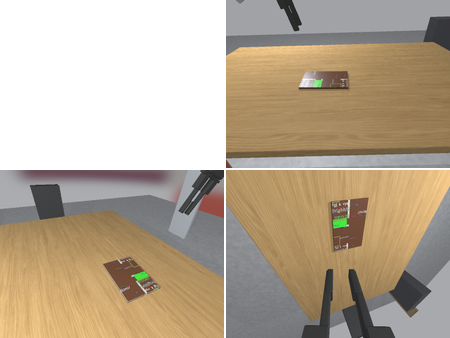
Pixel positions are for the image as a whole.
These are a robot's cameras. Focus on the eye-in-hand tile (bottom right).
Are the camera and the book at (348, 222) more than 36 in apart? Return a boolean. False
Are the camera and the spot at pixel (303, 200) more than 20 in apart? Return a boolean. False
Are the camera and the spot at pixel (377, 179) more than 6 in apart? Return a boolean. True
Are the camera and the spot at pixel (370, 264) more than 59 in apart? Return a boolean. False
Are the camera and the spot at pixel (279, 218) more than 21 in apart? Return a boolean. False
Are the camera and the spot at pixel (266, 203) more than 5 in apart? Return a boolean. True
